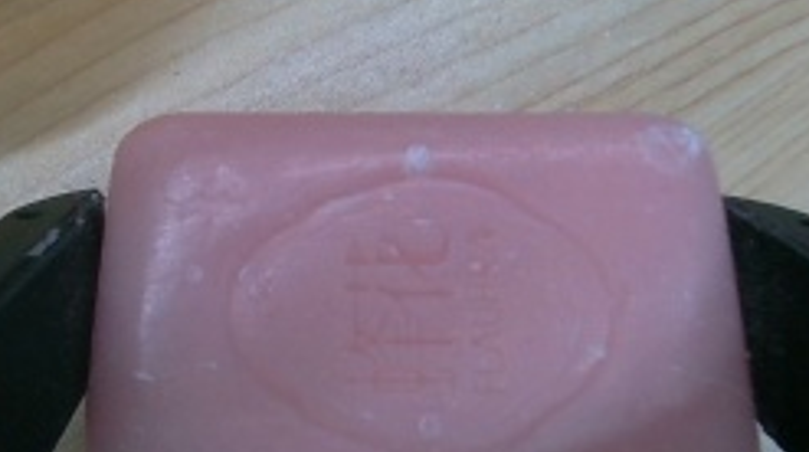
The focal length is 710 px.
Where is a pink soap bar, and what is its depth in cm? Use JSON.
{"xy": [417, 339], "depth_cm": 7.4}
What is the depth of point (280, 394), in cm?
7.3
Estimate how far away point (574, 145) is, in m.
0.080
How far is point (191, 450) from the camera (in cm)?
7.2
